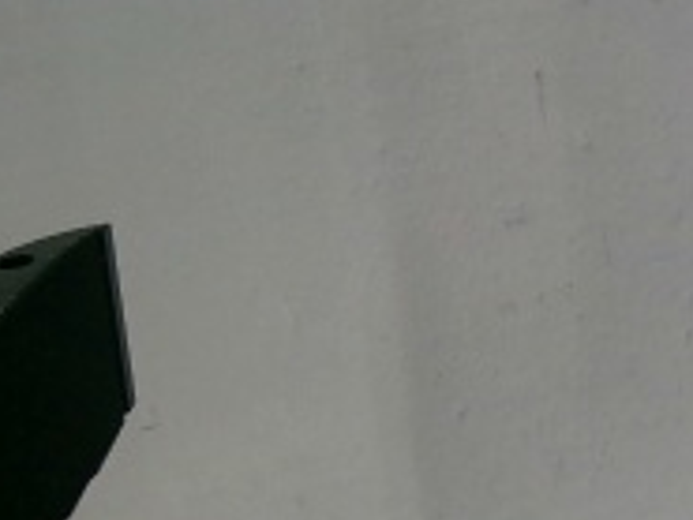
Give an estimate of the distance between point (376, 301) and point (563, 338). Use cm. 6.2 centimeters
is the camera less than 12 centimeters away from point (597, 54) nope
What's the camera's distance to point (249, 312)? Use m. 0.258 meters
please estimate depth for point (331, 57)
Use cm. 23.9 centimeters
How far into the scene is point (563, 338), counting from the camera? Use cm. 26.1 centimeters
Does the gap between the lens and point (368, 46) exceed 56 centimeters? nope
